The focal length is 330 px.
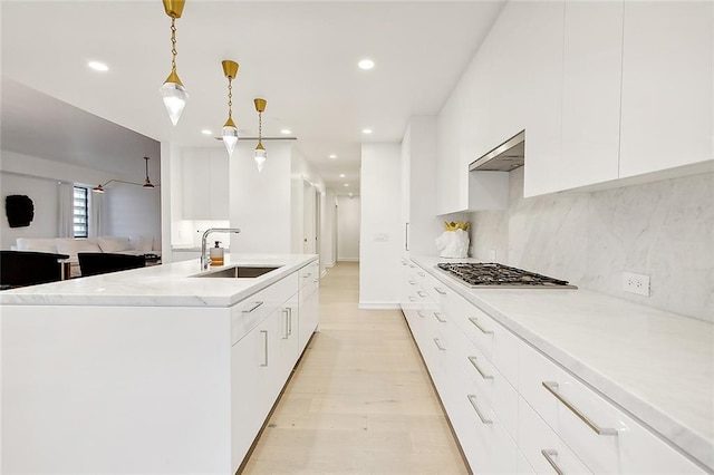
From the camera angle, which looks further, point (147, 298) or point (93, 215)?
point (93, 215)

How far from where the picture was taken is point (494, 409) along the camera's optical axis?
121 centimetres

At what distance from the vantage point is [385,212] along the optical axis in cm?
488

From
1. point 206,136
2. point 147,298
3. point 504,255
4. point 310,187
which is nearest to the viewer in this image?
point 147,298

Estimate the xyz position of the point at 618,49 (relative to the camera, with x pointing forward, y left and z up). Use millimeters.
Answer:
(1006, -804, 578)

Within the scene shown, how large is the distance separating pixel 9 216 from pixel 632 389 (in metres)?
9.93

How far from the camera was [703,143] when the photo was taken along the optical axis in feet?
2.45

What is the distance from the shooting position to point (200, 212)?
5.62 m

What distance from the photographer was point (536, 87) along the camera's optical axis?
1.53 m

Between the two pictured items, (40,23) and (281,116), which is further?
(281,116)

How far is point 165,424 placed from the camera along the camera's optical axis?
1373 mm

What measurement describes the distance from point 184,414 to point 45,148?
7.69m

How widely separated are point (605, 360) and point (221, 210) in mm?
5736

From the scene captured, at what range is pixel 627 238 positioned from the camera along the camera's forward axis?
138cm

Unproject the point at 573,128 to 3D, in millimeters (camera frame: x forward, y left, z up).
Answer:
(1243, -824, 413)

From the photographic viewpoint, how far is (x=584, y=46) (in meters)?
1.17

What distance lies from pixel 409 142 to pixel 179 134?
3.40 metres

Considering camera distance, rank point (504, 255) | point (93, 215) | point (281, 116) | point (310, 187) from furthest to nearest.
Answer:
point (93, 215)
point (310, 187)
point (281, 116)
point (504, 255)

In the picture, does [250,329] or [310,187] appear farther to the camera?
[310,187]

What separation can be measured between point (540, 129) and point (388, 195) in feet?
11.3

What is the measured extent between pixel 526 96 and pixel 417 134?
7.67ft

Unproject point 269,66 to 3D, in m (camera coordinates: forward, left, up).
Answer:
(2.73, 0.73, 1.43)

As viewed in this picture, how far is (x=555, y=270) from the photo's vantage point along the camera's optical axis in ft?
6.15
